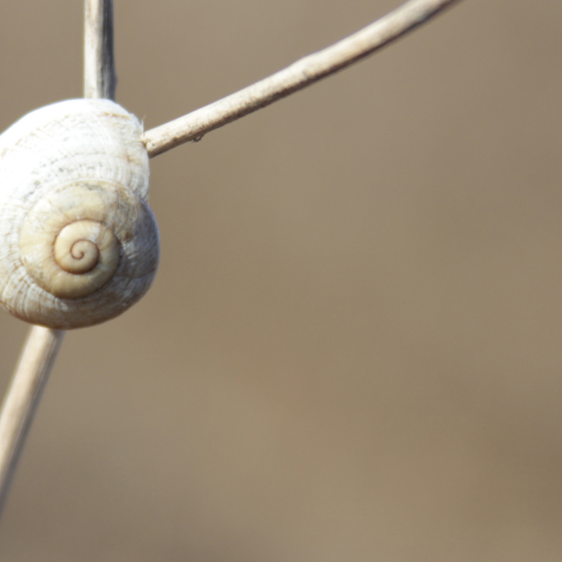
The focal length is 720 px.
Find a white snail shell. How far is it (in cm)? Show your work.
Location: (63, 215)
Edges: (53, 327), (76, 99)
Span in pixels = √((76 - 53)² + (327 - 99)²) = 229 px
Actual span ≈ 1.6 cm
Distance from the camera = focal length × actual span / span in pixels = 720 × 1.6 / 229 = 5.0 cm
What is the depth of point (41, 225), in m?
0.048
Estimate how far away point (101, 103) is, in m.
0.050
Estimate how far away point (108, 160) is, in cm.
4.9
